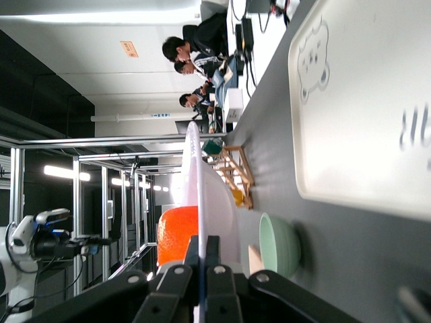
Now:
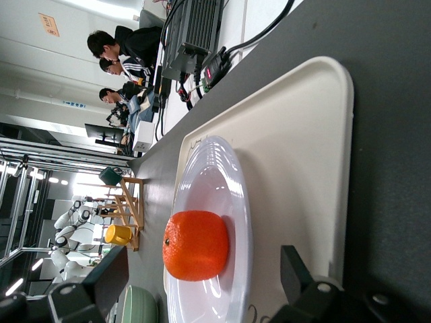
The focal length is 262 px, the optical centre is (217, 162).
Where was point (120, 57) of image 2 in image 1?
[191, 55]
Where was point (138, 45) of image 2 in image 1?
[205, 35]
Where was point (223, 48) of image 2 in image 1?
out of view
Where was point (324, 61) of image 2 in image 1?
out of view
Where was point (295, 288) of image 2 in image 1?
on the gripper
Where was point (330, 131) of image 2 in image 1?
out of view
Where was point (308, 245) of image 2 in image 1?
out of view
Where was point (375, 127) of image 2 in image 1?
out of view
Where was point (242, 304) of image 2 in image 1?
out of view
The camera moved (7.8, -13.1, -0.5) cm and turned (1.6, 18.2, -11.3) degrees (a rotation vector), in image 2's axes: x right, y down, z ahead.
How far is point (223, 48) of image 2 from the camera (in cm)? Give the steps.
Match in image 1: out of view, so can't triangulate
Depth by eye ≈ 38.6 cm
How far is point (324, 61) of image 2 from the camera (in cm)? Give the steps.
Match in image 1: out of view, so can't triangulate
Depth by eye ≈ 16.9 cm
